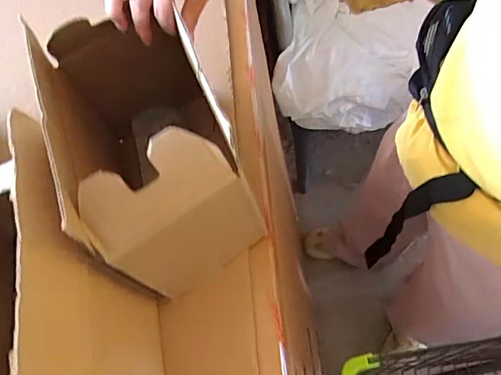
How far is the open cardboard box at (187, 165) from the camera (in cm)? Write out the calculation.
Endpoints: (79, 18), (187, 292)
True size ≈ 30.2 cm
Size in pixels = √((187 − 79)² + (292 − 18)²) = 295 px
Focal length ≈ 450 px
Distance from the camera = focal length × true size / size in pixels = 450 × 30.2 / 295 = 46.1 cm
